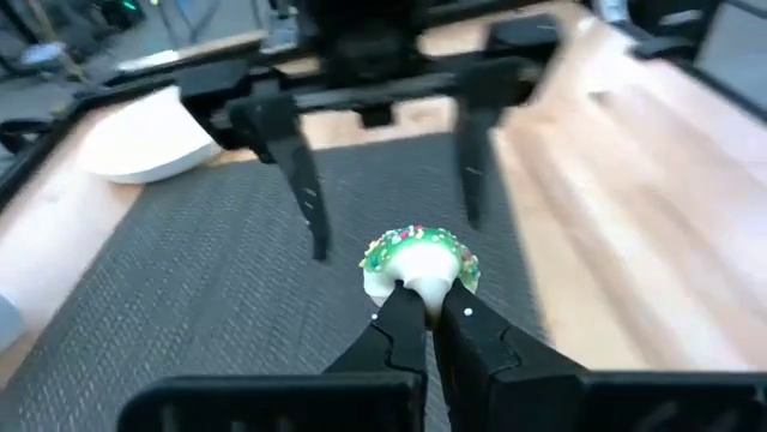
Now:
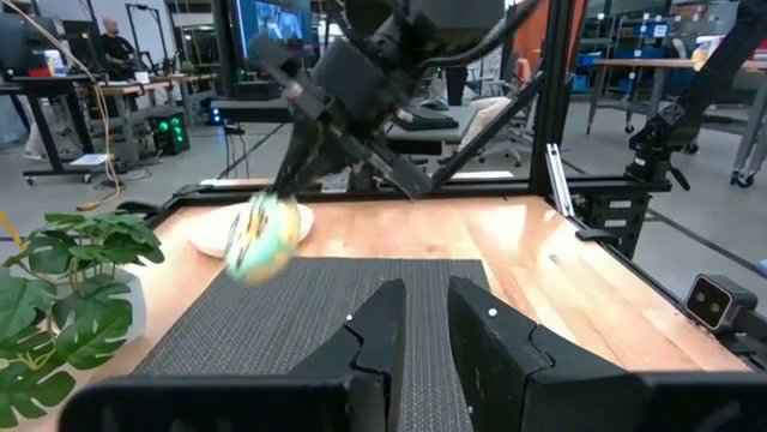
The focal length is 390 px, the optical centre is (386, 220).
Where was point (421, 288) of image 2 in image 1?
[401, 187]
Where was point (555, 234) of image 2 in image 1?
[597, 57]
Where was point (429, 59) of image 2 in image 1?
moved
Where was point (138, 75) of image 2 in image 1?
out of view
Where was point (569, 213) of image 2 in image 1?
[620, 16]
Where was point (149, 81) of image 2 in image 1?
out of view
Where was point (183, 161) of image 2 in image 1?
[146, 35]
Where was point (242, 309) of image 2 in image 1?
[153, 263]
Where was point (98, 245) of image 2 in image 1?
out of view
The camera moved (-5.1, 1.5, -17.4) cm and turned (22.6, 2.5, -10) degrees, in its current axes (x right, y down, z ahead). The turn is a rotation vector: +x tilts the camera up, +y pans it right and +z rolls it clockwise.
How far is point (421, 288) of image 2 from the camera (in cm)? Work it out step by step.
Match in image 1: (401, 187)
Lens distortion: small
With the camera's turn undone = (401, 187) rotated by (-22.6, -2.5, 10) degrees = (376, 346)
Parallax in y = 346 - 288 = 58 px
Pixels from centre = 346 - 220 = 126 px
Depth = (focal length * move down - pixels from centre * move ahead) / parallax = (390 * 1.5 - 126 * (-17.4)) / 58 = (585 - (-2192.4)) / 58 = 2777.4 / 58 = 47.9 cm
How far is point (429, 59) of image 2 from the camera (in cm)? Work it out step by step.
Match in image 1: it moved, so can't triangulate
Depth by eye: about 29.0 cm
